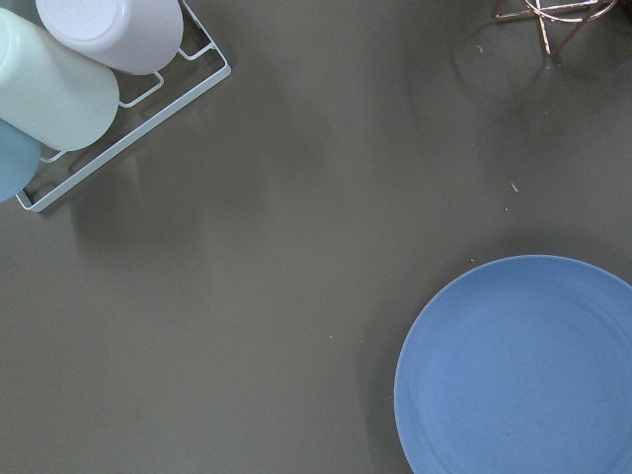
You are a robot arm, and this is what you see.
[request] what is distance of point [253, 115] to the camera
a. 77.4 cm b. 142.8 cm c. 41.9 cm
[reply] c
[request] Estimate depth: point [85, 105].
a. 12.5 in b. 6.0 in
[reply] a
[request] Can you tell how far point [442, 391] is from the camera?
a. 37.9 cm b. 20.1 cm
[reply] a
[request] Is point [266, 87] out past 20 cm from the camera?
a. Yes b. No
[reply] a
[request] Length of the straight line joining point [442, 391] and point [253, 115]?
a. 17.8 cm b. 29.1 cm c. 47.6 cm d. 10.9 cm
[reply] b
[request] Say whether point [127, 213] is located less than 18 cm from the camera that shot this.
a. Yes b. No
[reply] b
